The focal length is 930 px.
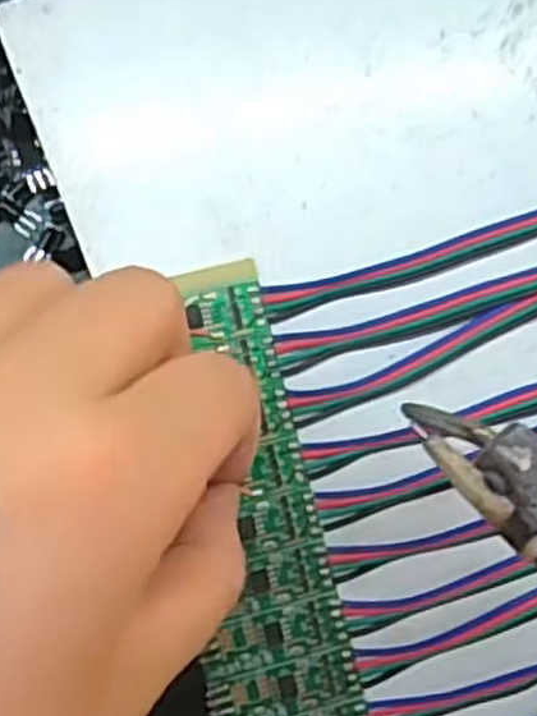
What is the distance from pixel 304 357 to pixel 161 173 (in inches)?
2.06

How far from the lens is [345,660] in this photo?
0.681ft

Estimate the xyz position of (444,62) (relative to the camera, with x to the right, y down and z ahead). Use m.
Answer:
(0.041, -0.069, 0.214)

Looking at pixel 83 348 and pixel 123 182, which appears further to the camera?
pixel 123 182

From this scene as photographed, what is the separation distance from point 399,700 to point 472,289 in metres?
0.095

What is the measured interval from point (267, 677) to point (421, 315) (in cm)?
8.8

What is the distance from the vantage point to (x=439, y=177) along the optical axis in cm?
21.3

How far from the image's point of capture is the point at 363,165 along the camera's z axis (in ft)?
0.695

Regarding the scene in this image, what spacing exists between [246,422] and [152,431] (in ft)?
0.108

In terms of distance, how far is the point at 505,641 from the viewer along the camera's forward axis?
0.211 meters

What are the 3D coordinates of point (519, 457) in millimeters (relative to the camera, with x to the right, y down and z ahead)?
(46, 18, 166)

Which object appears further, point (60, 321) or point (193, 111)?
point (193, 111)

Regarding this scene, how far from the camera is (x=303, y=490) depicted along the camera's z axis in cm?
20.8

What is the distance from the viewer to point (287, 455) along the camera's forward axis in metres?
0.208

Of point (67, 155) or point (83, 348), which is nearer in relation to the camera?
point (83, 348)

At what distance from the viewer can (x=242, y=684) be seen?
206 millimetres

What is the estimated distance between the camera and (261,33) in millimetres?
210

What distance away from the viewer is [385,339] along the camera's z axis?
8.37 inches

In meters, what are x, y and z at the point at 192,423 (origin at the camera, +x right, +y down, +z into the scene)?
(-0.012, 0.010, 0.149)

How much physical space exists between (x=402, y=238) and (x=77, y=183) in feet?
0.243

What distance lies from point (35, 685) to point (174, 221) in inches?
4.30
